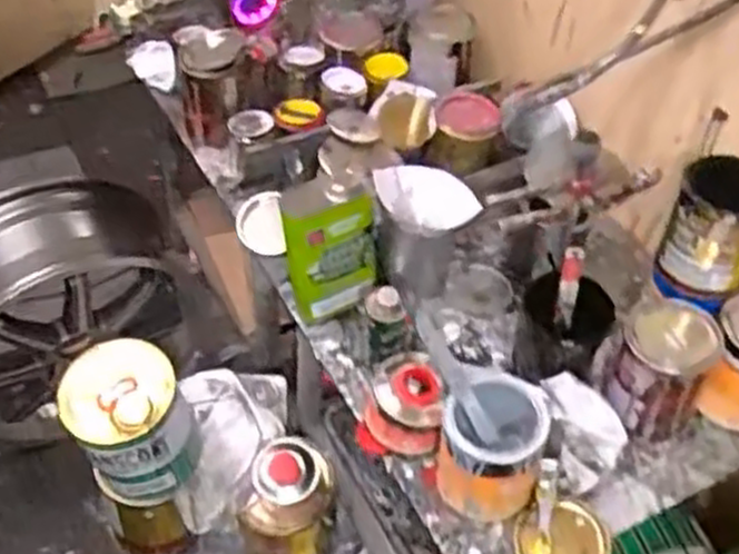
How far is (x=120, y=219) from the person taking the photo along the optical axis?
60.45 inches

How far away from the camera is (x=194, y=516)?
4.399 ft

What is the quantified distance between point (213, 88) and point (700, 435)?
2.623ft

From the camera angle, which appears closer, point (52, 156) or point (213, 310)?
point (213, 310)

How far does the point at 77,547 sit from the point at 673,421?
990 mm

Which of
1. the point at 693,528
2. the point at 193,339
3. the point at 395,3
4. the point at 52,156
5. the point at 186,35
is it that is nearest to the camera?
the point at 693,528

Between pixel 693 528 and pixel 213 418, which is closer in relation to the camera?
pixel 693 528

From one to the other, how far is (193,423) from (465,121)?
2.071 feet

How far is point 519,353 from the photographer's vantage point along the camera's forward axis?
1.087 meters

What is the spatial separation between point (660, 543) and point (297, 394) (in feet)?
2.144

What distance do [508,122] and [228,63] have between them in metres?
0.408

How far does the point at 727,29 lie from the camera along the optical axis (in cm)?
105.9

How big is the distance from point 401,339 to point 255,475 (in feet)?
1.290

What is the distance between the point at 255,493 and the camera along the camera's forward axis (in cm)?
132.2

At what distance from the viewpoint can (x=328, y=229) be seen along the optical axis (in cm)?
105.7

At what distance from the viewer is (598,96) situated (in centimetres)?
121.3

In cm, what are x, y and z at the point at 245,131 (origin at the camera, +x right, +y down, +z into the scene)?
(-17.7, -20.7, 125.1)

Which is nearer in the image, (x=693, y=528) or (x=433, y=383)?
(x=433, y=383)

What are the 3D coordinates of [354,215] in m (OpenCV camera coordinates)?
(-0.018, -0.074, 1.052)

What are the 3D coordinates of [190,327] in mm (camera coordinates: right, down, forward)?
(-368, 104, 1802)

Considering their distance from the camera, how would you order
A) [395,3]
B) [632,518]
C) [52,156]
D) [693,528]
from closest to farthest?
[632,518] → [693,528] → [395,3] → [52,156]

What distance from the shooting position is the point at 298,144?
49.21 inches

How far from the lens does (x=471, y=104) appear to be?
1.283 meters
